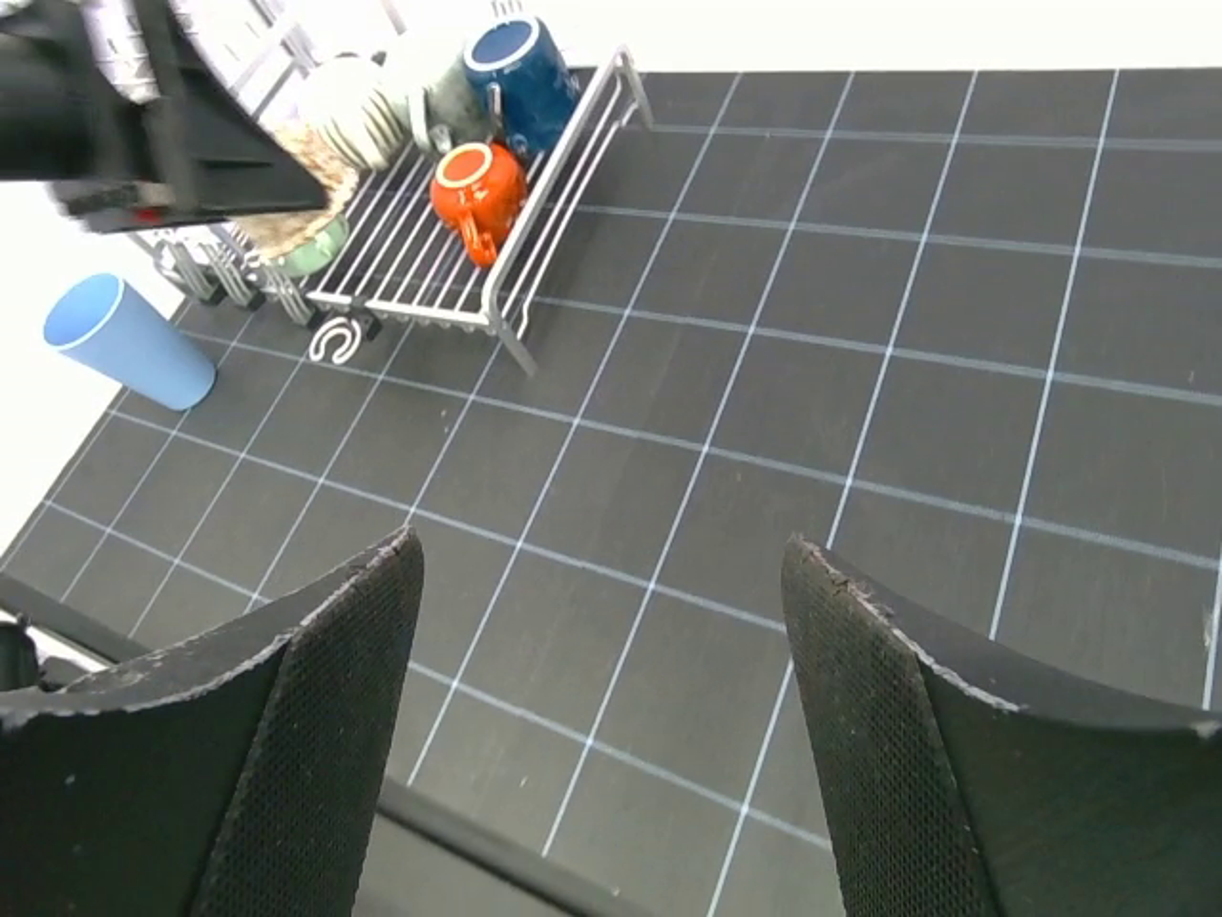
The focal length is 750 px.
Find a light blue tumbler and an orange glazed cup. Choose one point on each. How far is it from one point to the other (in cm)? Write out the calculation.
Light blue tumbler: at (104, 325), depth ≈ 63.1 cm
Orange glazed cup: at (478, 191), depth ≈ 60.6 cm
Offset in the image plane ≈ 34.0 cm
Depth offset = 63.1 − 60.6 = 2.5 cm
Straight-line distance = √(offset in the image plane² + depth offset²) = √(34.0² + 2.5²) = 34.1 cm
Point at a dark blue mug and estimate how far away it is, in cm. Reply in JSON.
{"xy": [520, 75], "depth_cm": 62.9}
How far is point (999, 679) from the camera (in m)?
0.080
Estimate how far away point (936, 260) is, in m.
0.562
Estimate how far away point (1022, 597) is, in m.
0.437
